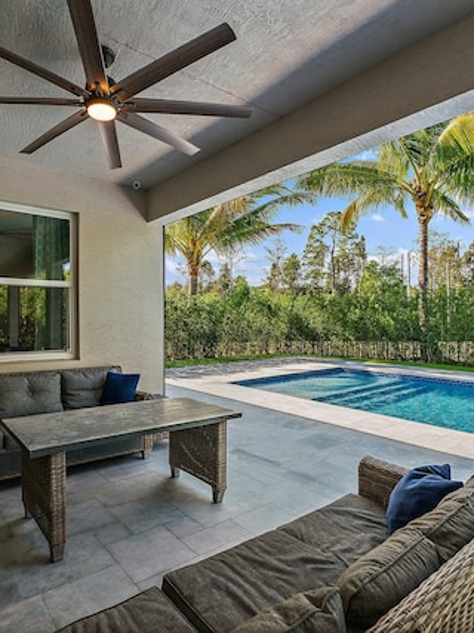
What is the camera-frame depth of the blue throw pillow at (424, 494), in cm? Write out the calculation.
Opposite edges: (386, 518), (450, 468)
Real size across the view ≈ 33.5 cm
Size in the image = √((450 - 386)² + (518 - 468)²) = 81 px
Focal length ≈ 400 px
Depth = focal length · real size / size in the image = 400 · 33.5 / 81 = 165.4 cm
